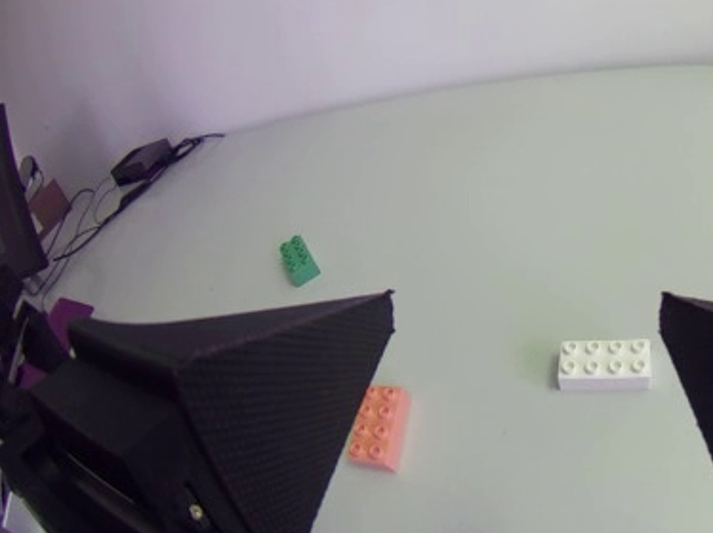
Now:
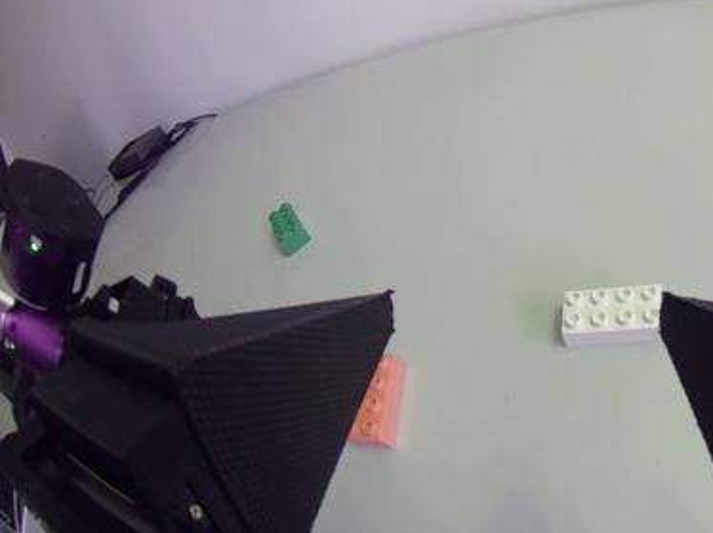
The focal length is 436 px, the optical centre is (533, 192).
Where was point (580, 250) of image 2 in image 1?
[577, 304]
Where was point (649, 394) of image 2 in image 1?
[633, 435]
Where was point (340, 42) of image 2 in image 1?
[353, 80]
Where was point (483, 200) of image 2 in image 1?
[488, 251]
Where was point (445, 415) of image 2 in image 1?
[446, 446]
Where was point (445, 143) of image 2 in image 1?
[453, 193]
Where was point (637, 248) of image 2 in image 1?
[629, 305]
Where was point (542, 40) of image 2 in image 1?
[549, 98]
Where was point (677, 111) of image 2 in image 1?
[673, 178]
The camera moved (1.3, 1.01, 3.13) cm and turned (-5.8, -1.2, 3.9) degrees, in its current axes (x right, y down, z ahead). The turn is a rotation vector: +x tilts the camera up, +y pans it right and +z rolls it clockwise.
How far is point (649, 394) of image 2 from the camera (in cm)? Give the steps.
In image 1: (633, 435)
Lens distortion: too large to triangulate
Depth by eye ~ 22.9 cm
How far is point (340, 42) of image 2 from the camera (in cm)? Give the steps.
In image 1: (353, 80)
Lens distortion: too large to triangulate
Depth by eye ~ 73.8 cm
